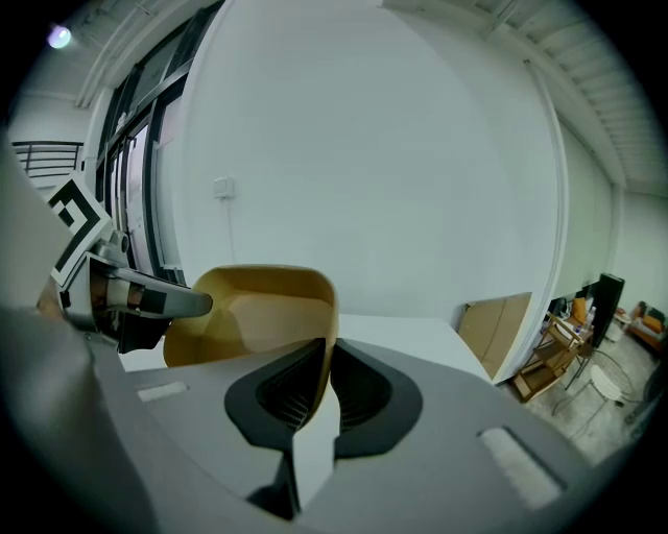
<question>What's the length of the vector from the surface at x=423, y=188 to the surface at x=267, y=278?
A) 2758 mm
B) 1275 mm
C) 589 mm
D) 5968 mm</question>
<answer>C</answer>
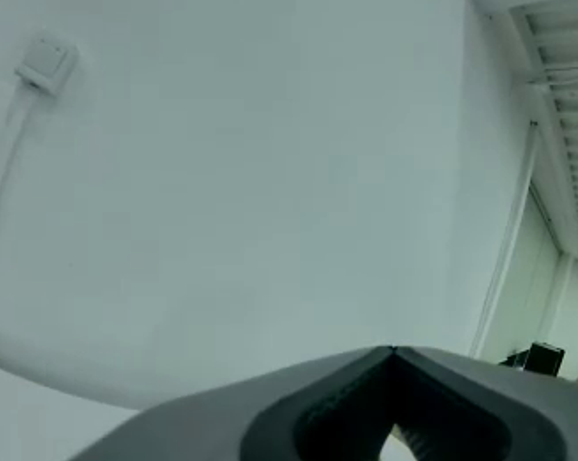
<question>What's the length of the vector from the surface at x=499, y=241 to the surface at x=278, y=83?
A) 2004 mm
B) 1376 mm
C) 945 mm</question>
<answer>B</answer>
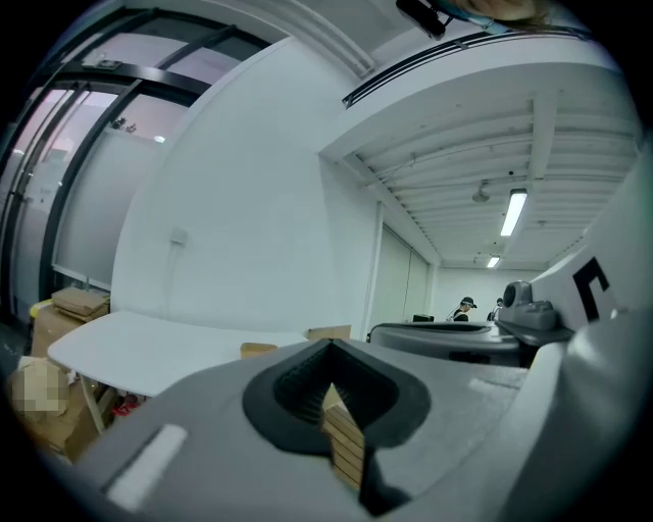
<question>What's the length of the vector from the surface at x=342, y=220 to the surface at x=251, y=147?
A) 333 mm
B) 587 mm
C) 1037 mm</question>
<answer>C</answer>
